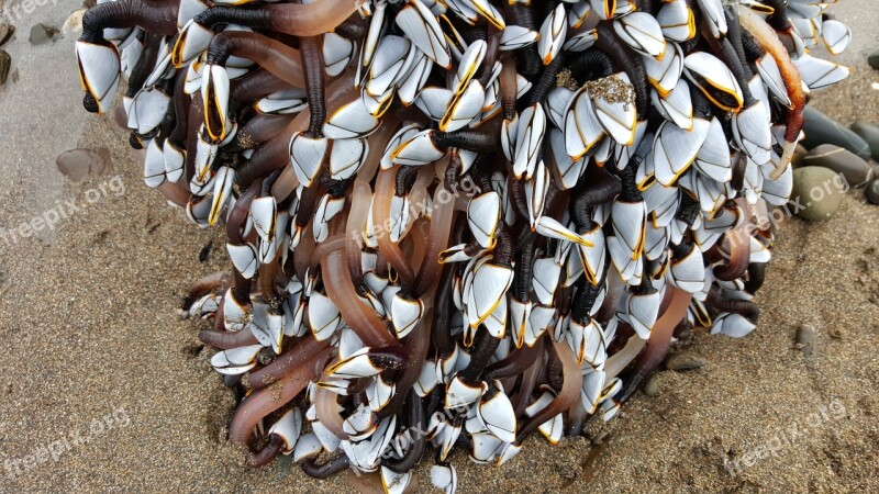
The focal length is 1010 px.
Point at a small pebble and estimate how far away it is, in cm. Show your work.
Pixel: (839, 164)
Edge pixels: (809, 152), (872, 176)
Apparent size = sqrt((872 - 809)^2 + (176 - 152)^2) = 67 px
Physical size ≈ 5.8 cm
Distance = focal length * physical size / apparent size = 1010 * 5.8 / 67 = 87.4 cm
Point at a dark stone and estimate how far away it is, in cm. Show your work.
Pixel: (831, 134)
Edge pixels: (805, 122), (869, 152)
Apparent size = sqrt((869 - 805)^2 + (152 - 122)^2) = 71 px
Physical size ≈ 6.2 cm
Distance = focal length * physical size / apparent size = 1010 * 6.2 / 71 = 88.2 cm
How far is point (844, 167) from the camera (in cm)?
85.9
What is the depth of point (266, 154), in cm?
62.9
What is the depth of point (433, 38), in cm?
56.7
